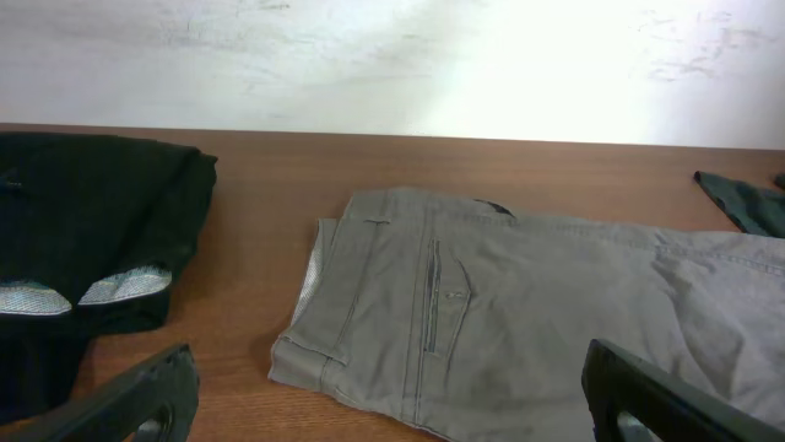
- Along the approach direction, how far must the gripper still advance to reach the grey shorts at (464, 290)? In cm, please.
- 18.8 centimetres
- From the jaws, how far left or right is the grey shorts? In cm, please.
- 5.6 centimetres right
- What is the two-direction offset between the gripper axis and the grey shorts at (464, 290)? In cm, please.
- 5.6 centimetres right, 11.4 centimetres down
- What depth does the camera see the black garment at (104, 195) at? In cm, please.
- 31.6 centimetres
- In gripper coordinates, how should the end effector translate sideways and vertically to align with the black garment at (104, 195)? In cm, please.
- 23.1 centimetres left, 4.8 centimetres down
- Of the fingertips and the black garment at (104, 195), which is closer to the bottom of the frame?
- the fingertips
